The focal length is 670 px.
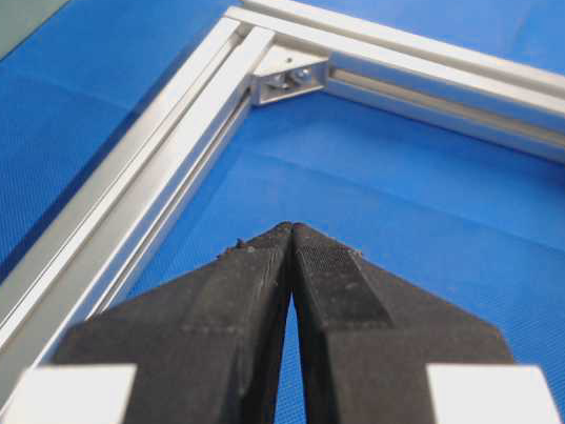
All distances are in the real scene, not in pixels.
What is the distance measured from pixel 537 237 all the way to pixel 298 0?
8.21 inches

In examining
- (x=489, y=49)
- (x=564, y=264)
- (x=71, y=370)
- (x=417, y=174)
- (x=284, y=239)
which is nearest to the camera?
(x=71, y=370)

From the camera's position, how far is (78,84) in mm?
344

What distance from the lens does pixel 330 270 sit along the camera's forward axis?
105 millimetres

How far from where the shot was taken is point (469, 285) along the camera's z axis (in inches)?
10.67

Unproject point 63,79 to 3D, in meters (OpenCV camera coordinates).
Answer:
(-0.113, -0.069, 0.346)

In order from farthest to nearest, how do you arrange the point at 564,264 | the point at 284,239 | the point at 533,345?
the point at 564,264
the point at 533,345
the point at 284,239

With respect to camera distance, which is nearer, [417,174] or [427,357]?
[427,357]

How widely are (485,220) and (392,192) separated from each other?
0.042 meters

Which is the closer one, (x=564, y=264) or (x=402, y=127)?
(x=564, y=264)

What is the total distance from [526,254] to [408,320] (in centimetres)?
22.3

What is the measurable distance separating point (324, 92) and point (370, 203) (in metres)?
0.079

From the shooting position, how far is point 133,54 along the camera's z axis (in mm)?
363

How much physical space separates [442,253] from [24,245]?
17.3cm

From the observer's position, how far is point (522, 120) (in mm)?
315

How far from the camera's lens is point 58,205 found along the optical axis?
289mm

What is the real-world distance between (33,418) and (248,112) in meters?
0.281

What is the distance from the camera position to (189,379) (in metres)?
0.068

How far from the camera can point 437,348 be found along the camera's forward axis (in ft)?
0.236

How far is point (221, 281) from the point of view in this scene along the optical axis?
0.097 meters

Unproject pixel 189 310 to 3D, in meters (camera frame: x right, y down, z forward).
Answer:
(-0.011, 0.012, 0.083)

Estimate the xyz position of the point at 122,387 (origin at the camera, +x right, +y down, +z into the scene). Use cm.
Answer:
(-1.6, 1.8, 6.7)

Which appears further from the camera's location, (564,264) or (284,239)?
(564,264)
